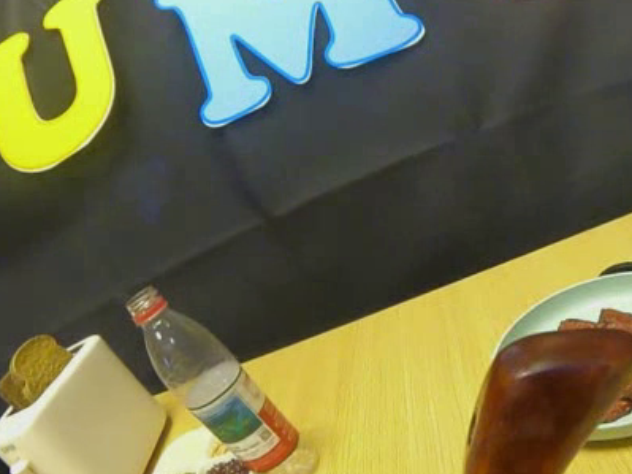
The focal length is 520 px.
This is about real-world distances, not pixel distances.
The segment joining point (x=232, y=351) and point (x=301, y=333) has a length of 12.9 cm.
Relative to the camera, point (x=232, y=351) sits at a depth of 82.1 cm.
The camera is separated from point (x=217, y=151) by 74.8 cm.
Relative to the camera, point (x=301, y=333) sits at a depth of 79.0 cm.
